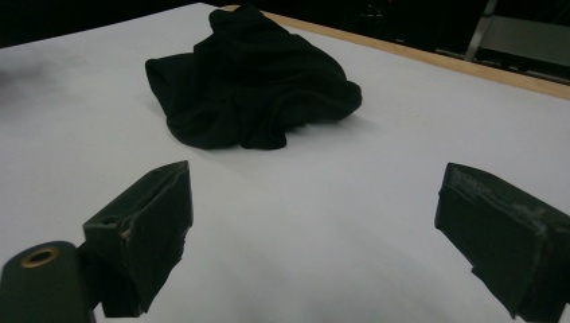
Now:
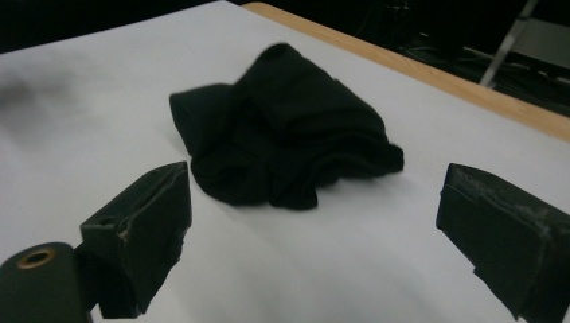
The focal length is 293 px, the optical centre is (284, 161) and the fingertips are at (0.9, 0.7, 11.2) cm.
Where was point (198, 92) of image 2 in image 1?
[172, 57]
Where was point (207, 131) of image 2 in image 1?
[180, 86]
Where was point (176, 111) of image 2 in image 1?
[152, 76]
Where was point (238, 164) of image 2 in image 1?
[209, 110]
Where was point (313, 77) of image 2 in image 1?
[274, 30]
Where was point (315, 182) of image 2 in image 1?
[280, 117]
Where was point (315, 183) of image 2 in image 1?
[281, 121]
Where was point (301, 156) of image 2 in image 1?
[265, 93]
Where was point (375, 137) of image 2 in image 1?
[333, 76]
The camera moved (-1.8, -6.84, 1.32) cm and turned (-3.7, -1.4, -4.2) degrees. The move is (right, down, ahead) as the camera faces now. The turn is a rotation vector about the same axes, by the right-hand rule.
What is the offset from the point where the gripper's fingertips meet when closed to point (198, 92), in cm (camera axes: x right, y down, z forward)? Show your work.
Match in image 1: (172, 57)
Lens distortion: small
With the camera's turn undone = (172, 57) rotated by (3.7, 1.4, 4.2) degrees = (186, 28)
Shift in y = 28 - 92 = -64 px
Pixels from centre = 28 - 161 = -133 px
Depth = (focal length * move down - pixels from centre * move ahead) / shift = (293 * (-6.84) - (-133) * 1.32) / (-64) = (-2004.12 - (-175.56)) / (-64) = -1828.56 / (-64) = 28.6 cm
Right of the camera = (x - centre x) * depth / focal length = (198 - 284) * 28.6 / 293 = -8.4 cm
Down from the camera = (y - centre y) * depth / focal length = (92 - 161) * 28.6 / 293 = -6.7 cm
From the fingertips = (right, down, depth) - fingertips = (-8.4, -6.7, 28.6) - (0.9, 0.7, 11.2) = (-9.3, -7.4, 17.4) cm
Would closing now pinch that exact spot? no
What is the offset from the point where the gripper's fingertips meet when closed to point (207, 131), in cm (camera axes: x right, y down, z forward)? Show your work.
Match in image 1: (180, 86)
Lens distortion: small
With the camera's turn undone = (180, 86) rotated by (3.7, 1.4, 4.2) degrees = (193, 59)
Shift in y = 59 - 131 = -72 px
Pixels from centre = 59 - 161 = -102 px
Depth = (focal length * move down - pixels from centre * move ahead) / shift = (293 * (-6.84) - (-102) * 1.32) / (-72) = (-2004.12 - (-134.64)) / (-72) = -1869.48 / (-72) = 26.0 cm
Right of the camera = (x - centre x) * depth / focal length = (207 - 284) * 26.0 / 293 = -6.8 cm
Down from the camera = (y - centre y) * depth / focal length = (131 - 161) * 26.0 / 293 = -2.7 cm
From the fingertips = (right, down, depth) - fingertips = (-6.8, -2.7, 26.0) - (0.9, 0.7, 11.2) = (-7.7, -3.4, 14.8) cm
Would closing now pinch that exact spot? no
